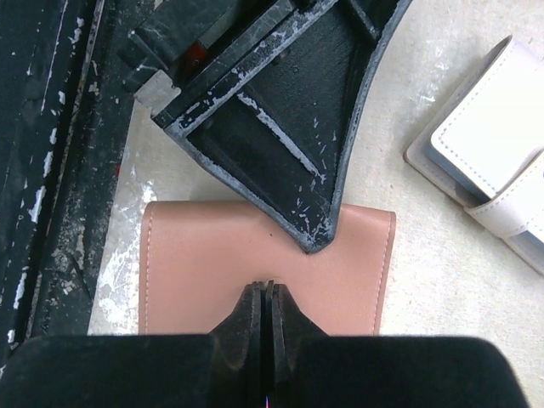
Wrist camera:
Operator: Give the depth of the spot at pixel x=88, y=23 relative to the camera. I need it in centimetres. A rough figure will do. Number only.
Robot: 20
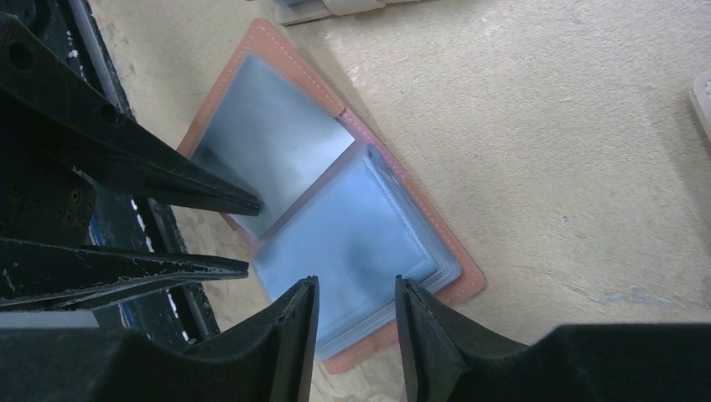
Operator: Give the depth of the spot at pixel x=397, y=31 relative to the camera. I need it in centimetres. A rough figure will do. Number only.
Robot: 16
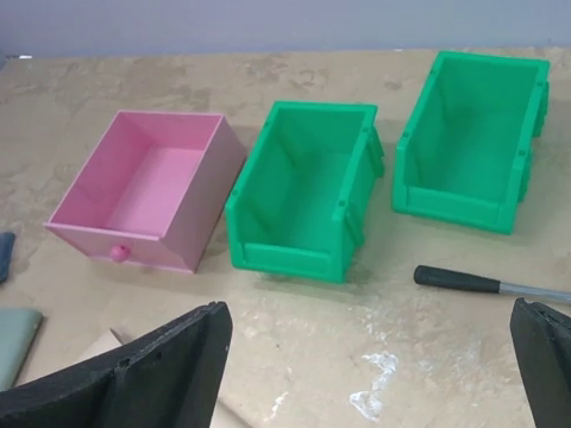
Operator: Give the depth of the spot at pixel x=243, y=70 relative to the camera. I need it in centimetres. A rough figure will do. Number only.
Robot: 76
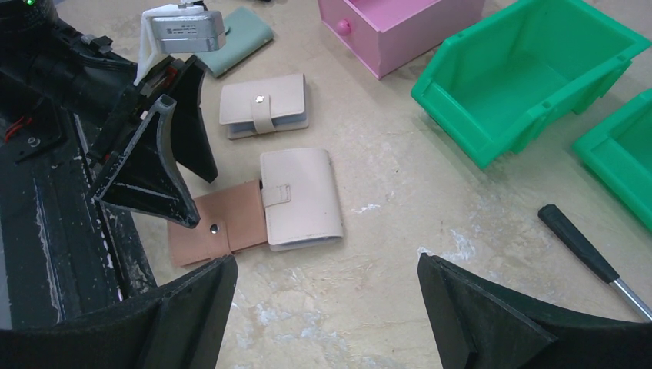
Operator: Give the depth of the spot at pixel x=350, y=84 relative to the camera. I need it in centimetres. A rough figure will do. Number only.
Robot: 43
